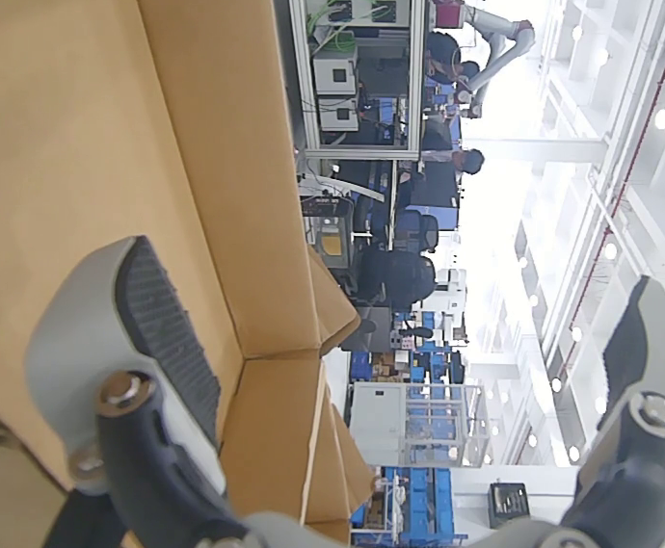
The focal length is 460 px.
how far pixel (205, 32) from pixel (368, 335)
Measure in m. approx. 4.680m
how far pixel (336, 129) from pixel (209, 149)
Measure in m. approx. 3.041m
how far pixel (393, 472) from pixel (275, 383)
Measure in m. approx. 7.157m
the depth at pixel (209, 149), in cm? approx. 28.1cm
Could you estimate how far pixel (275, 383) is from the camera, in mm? approx. 376mm
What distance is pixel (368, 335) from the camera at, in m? approx. 4.838m
